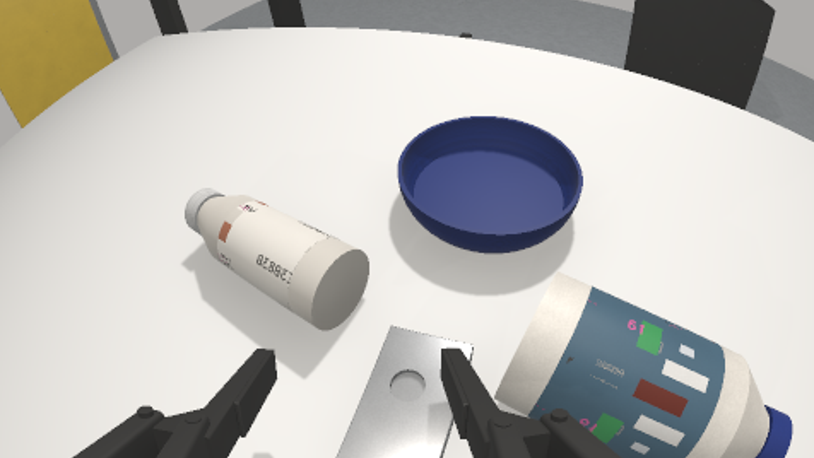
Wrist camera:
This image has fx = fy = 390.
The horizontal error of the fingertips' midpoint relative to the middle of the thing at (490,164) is 14.3 cm.
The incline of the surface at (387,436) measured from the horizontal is 0°.
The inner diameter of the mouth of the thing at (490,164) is 10.7 cm.
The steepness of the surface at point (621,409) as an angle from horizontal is 46°.
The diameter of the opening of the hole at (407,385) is 1.5 cm.
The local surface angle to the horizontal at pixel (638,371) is 19°.
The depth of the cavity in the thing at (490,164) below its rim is 2.1 cm.
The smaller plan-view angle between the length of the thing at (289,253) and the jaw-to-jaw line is 36°.
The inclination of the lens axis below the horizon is 47°.
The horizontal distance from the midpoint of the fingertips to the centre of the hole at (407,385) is 1.7 cm.
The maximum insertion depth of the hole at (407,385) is 0.3 cm.
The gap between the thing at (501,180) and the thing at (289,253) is 3.8 cm.
